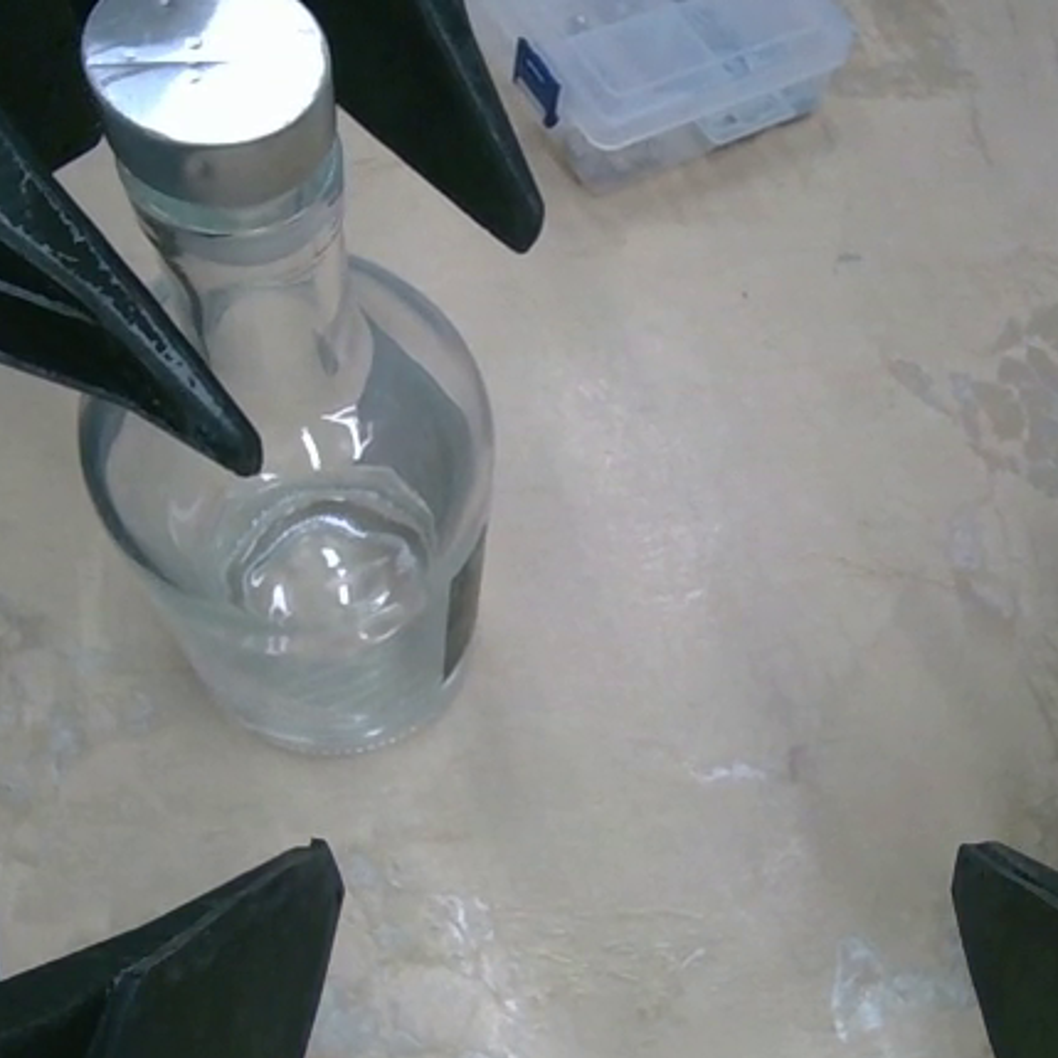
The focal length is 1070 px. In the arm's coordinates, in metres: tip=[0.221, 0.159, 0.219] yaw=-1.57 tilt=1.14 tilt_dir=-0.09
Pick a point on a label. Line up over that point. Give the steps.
Label: at (464, 590)
Spot straight below the gripper: (516, 975)
Error right in the picture ≈ -0.026 m
Error up in the picture ≈ 0.090 m
Picture right, in the arm's axes = (cos(yaw), sin(yaw)) = (cos(-1.57), sin(-1.57)) = (0.001, -1.000)
Picture up, in the arm's axes = (-sin(yaw), cos(yaw)) = (1.000, 0.001)
Move = error right × picture right + error up × picture up = -0.026 × (0.001, -1.000) + 0.090 × (1.000, 0.001) = (0.090, 0.026) m
Goal = tip + move = (0.221, 0.159) + (0.090, 0.026) = (0.311, 0.185) m
Length of the move = √(0.090² + 0.026²) = 0.094 m
Lined up to begin with (within 0.02 m)? 0.094 ≥ 0.02, so no
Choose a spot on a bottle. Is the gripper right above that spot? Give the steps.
Bottle: at (314, 561)
Spot straight below the gripper: (516, 975)
Error right in the picture ≈ -0.059 m
Error up in the picture ≈ 0.078 m
Picture right, in the arm's axes = (cos(yaw), sin(yaw)) = (cos(-1.57), sin(-1.57)) = (0.001, -1.000)
Picture up, in the arm's axes = (-sin(yaw), cos(yaw)) = (1.000, 0.001)
Move = error right × picture right + error up × picture up = -0.059 × (0.001, -1.000) + 0.078 × (1.000, 0.001) = (0.078, 0.059) m
Goal = tip + move = (0.221, 0.159) + (0.078, 0.059) = (0.299, 0.218) m
Length of the move = √(0.078² + 0.059²) = 0.098 m
Lined up (within 0.02 m)? 0.098 ≥ 0.02, so no
